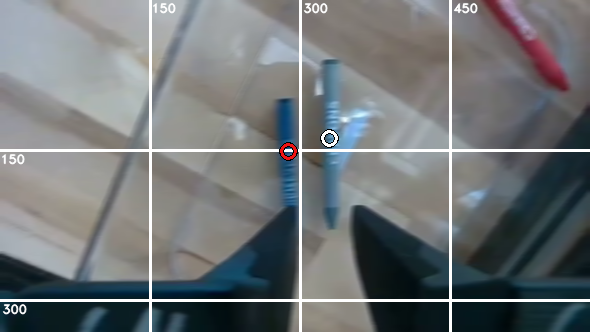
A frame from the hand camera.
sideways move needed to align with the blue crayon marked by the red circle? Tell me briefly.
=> Approximately 1.7 centimetres to the left.
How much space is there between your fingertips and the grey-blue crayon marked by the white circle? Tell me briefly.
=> About 5.9 centimetres straight-line.
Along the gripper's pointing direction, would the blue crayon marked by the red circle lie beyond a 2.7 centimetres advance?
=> yes
